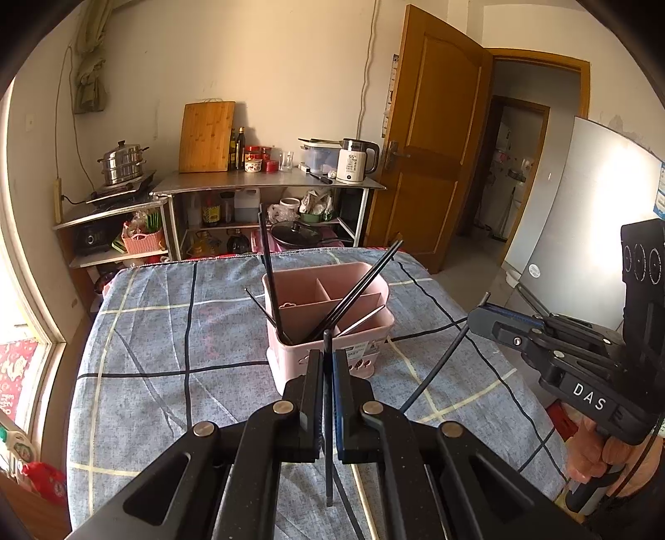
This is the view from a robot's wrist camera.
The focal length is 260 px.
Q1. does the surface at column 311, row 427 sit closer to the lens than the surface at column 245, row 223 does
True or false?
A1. true

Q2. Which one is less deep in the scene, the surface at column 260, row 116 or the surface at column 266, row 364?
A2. the surface at column 266, row 364

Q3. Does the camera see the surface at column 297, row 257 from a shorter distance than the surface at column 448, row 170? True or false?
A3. true

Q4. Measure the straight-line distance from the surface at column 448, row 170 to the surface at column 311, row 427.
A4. 1.84 metres

